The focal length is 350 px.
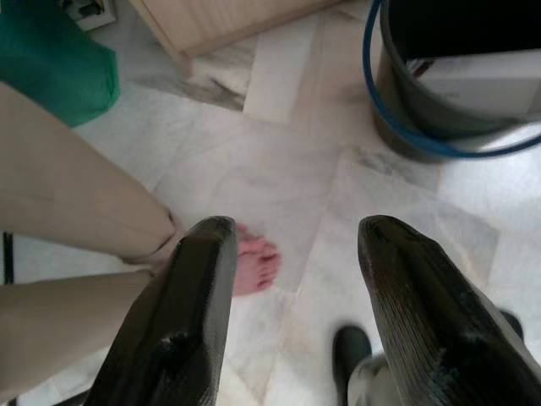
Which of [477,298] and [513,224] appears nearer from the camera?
[477,298]

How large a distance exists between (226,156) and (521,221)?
0.577 m

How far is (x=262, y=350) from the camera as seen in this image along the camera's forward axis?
2.156 ft

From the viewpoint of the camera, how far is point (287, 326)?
0.657m

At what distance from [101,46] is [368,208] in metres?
0.716

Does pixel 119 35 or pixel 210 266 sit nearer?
pixel 210 266

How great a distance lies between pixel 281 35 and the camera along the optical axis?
765 mm

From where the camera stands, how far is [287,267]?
2.221 ft

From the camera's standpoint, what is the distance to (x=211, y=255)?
72 millimetres

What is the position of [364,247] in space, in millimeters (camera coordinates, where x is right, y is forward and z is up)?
(26, 99, -13)

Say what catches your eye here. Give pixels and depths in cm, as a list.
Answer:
- bin [456, 84]: 54.8 cm

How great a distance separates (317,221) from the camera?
68.5cm

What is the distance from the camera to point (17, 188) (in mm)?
276

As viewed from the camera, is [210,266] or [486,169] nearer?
[210,266]

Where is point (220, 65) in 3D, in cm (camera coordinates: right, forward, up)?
(-11.8, 78.0, 30.8)

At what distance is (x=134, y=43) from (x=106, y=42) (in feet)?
0.252

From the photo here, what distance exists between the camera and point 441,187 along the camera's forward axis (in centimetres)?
65.8

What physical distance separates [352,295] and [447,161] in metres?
0.314
